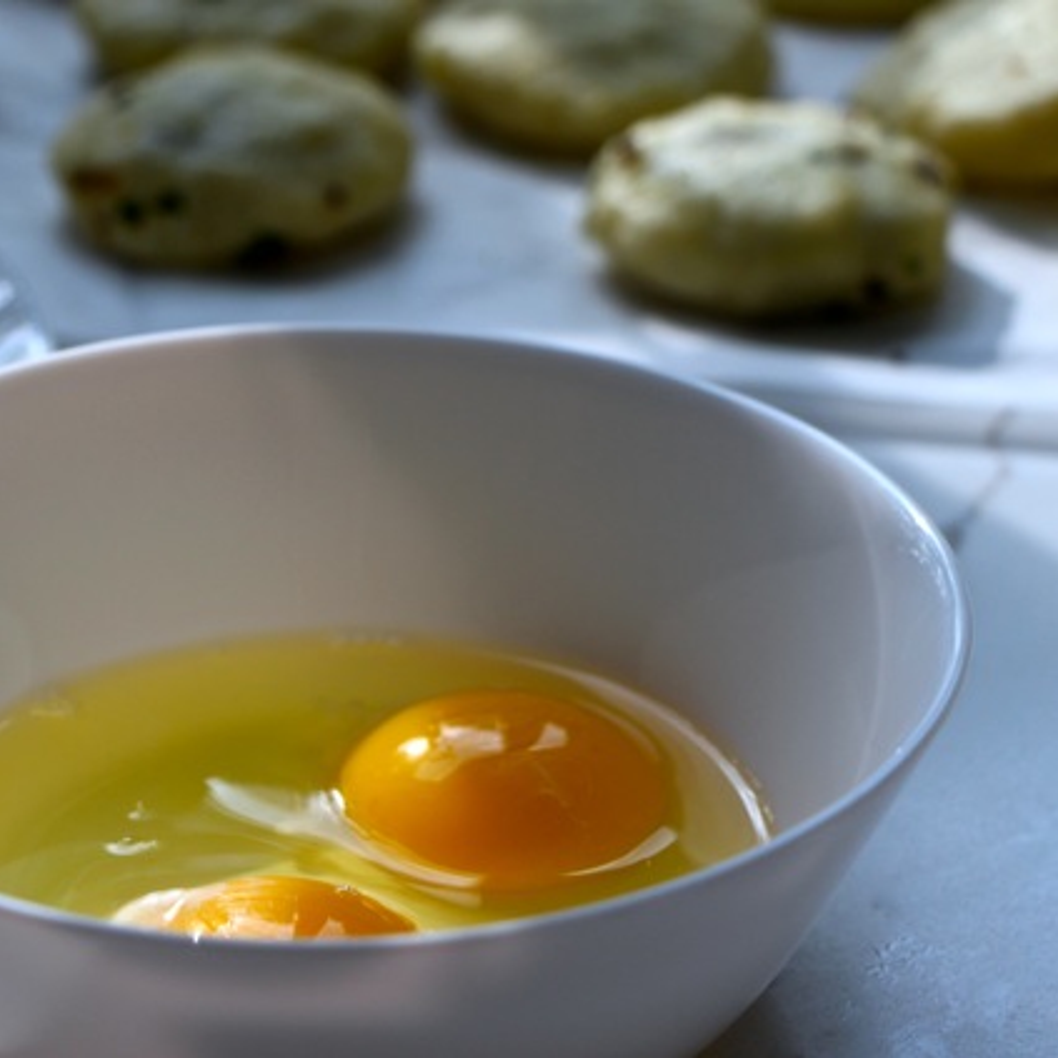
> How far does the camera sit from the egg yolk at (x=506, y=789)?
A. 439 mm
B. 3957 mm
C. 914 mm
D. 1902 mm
A. 439 mm
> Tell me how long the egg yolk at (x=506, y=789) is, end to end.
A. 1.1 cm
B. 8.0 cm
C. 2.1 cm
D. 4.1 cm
D. 4.1 cm
